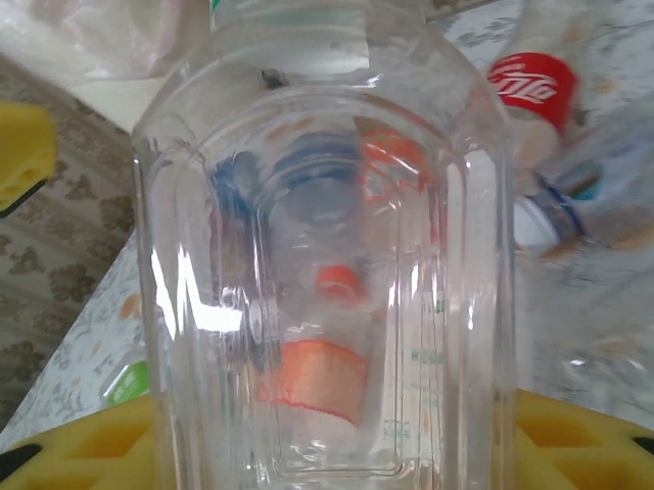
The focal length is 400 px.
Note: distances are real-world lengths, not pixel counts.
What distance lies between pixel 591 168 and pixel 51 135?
0.286m

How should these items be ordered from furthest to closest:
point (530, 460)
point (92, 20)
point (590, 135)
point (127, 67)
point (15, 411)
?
point (15, 411)
point (127, 67)
point (92, 20)
point (590, 135)
point (530, 460)

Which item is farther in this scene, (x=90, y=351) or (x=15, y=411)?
(x=15, y=411)

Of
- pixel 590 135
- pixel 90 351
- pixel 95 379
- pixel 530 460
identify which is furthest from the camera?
pixel 90 351

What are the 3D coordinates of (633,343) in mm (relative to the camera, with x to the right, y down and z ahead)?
(148, 48, 193)

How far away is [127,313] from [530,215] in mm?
502

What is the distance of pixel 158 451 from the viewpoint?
0.061 metres

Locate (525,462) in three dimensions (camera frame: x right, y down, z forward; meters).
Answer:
(0.029, 0.032, 0.058)

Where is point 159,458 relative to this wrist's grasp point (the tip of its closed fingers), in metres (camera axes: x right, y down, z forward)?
(-0.027, -0.003, -0.033)

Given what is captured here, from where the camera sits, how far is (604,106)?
0.884 feet

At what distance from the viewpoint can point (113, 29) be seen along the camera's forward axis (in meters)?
0.365

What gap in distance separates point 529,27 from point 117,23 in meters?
0.351

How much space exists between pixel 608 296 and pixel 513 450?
7.50 inches

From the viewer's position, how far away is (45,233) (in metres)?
0.634

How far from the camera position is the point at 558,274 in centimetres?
23.1

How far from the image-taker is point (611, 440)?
0.201 feet

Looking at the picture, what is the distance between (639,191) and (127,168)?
0.735 meters

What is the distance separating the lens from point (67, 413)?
0.483m

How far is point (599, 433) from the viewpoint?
0.064 meters

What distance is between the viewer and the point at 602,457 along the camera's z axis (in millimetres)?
58

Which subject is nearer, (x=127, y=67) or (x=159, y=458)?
(x=159, y=458)

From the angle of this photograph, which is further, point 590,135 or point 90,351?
point 90,351

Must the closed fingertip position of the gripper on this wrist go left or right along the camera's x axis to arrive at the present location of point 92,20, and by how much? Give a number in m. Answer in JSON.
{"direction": "left", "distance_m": 0.215}

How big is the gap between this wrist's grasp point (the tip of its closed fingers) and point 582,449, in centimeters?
5.0

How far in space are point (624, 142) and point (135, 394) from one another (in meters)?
0.391

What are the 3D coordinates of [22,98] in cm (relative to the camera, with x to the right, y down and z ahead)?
(-46.4, -22.1, 59.6)

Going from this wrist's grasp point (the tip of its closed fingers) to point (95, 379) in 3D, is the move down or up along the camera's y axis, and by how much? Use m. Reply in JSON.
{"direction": "down", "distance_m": 0.130}
